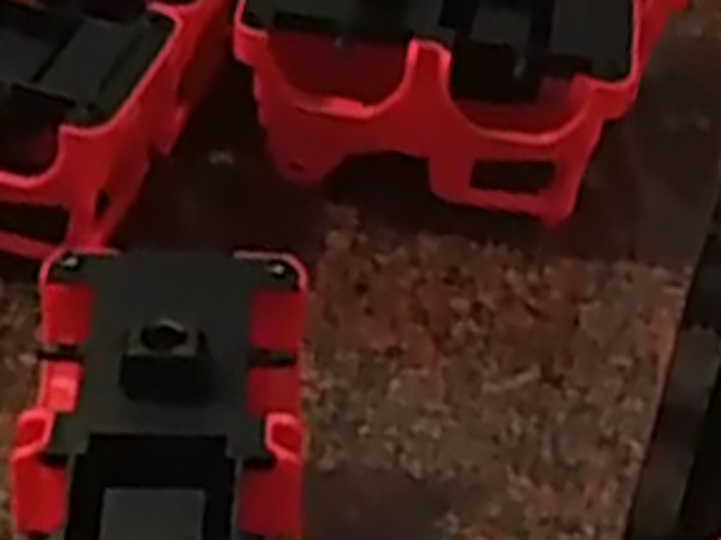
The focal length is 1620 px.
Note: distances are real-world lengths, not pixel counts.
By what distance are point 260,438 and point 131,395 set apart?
0.04 metres

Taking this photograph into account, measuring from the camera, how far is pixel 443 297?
25.16 inches

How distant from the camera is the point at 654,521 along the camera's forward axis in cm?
151.2

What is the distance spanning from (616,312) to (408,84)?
0.12 m

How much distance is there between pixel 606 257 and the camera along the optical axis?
673mm

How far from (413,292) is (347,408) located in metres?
0.07

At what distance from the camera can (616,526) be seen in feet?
1.82

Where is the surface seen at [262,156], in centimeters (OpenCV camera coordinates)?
(-4.1, -4.8, 68.8)

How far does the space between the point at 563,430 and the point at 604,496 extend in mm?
33

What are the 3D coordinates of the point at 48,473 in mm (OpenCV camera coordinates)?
(-86, 56, 458)

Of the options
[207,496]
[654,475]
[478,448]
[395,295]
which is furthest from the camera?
[654,475]

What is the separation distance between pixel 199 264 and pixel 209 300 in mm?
16

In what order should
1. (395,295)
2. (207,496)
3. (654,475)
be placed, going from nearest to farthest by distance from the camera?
(207,496), (395,295), (654,475)

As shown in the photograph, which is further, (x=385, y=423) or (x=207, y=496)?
(x=385, y=423)

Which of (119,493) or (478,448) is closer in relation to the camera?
(119,493)

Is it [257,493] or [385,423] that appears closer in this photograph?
[257,493]

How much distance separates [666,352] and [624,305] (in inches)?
1.14

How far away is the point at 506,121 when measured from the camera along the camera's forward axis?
2.069 ft

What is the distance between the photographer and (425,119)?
2.063ft

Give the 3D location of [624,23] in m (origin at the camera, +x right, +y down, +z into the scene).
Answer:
(0.105, -0.098, 0.639)

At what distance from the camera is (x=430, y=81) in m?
0.62

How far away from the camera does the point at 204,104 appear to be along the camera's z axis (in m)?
0.68

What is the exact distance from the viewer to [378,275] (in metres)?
0.65
